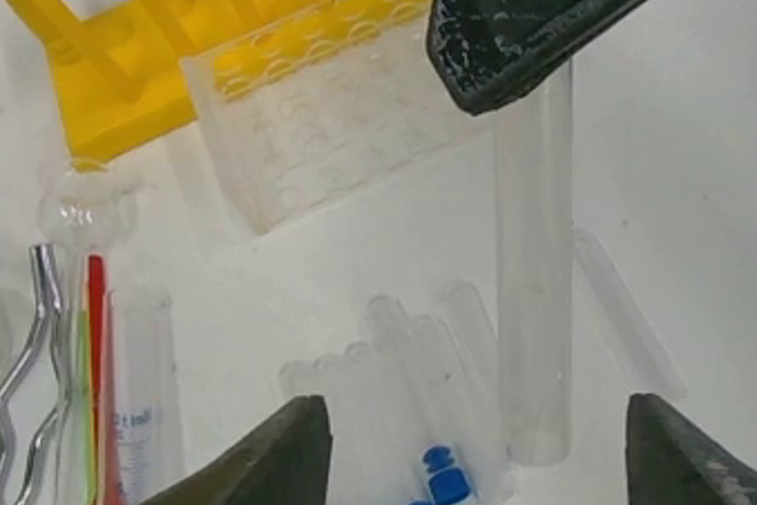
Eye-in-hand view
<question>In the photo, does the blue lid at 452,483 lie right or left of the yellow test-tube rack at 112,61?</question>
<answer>right</answer>
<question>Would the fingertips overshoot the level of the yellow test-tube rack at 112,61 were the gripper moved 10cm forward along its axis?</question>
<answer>Nope</answer>
